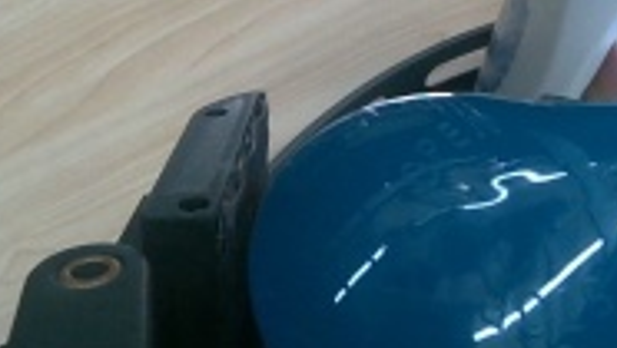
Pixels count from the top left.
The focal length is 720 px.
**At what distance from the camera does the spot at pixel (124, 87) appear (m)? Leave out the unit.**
0.309

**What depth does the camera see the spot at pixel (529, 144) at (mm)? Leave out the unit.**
78

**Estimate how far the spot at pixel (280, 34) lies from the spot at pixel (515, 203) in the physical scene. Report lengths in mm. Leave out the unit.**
262

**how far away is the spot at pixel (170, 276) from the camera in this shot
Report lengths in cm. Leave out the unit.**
7.9

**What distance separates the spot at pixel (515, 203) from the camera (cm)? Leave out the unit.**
7.4

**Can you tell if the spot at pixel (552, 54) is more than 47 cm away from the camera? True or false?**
false

